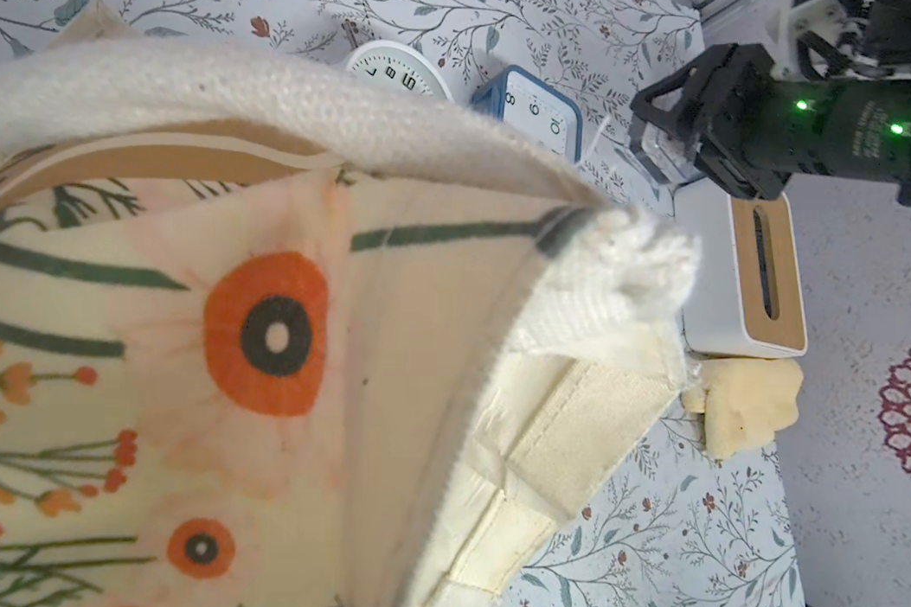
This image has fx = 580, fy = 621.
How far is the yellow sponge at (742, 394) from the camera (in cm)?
56.8
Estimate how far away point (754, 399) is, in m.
0.612
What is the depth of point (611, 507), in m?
0.511
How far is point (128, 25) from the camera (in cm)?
37.5
